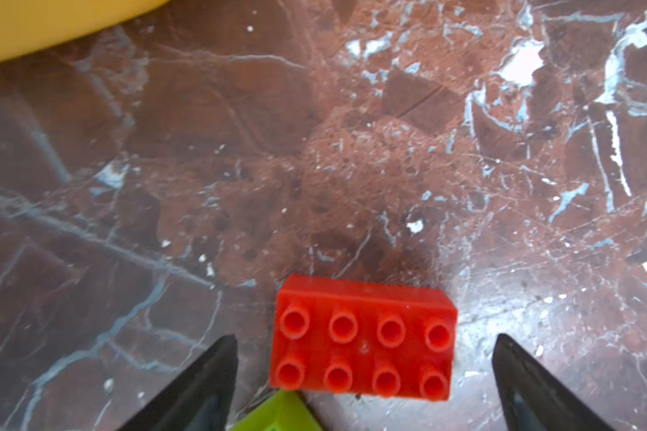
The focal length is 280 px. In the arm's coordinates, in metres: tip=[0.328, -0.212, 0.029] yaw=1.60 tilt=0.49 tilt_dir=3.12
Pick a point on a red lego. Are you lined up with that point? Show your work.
Red lego: at (362, 338)
Spot straight below the gripper: (362, 349)
Offset right in the image ≈ -0.001 m
Offset up in the image ≈ 0.003 m
Image right, in the arm's axes = (cos(yaw), sin(yaw)) = (cos(1.60), sin(1.60)) = (-0.029, 1.000)
Image up, in the arm's axes = (-sin(yaw), cos(yaw)) = (-1.000, -0.029)
Move = offset right × image right + offset up × image up = -0.001 × (-0.029, 1.000) + 0.003 × (-1.000, -0.029) = (-0.003, -0.001) m
New position = tip + move = (0.328, -0.212) + (-0.003, -0.001) = (0.325, -0.213) m
Length of the move = √((-0.003)² + (-0.001)²) = 0.003 m
Lined up (within 0.02 m)? 0.003 < 0.02, so yes
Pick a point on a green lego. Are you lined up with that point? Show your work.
Green lego: at (281, 421)
Spot straight below the gripper: (362, 349)
Offset right in the image ≈ -0.029 m
Offset up in the image ≈ -0.023 m
Image right, in the arm's axes = (cos(yaw), sin(yaw)) = (cos(1.60), sin(1.60)) = (-0.029, 1.000)
Image up, in the arm's axes = (-sin(yaw), cos(yaw)) = (-1.000, -0.029)
Move = offset right × image right + offset up × image up = -0.029 × (-0.029, 1.000) + (-0.023) × (-1.000, -0.029) = (0.024, -0.028) m
New position = tip + move = (0.328, -0.212) + (0.024, -0.028) = (0.352, -0.240) m
Length of the move = √(0.024² + (-0.028)²) = 0.037 m
Lined up (within 0.02 m)? 0.037 ≥ 0.02, so no
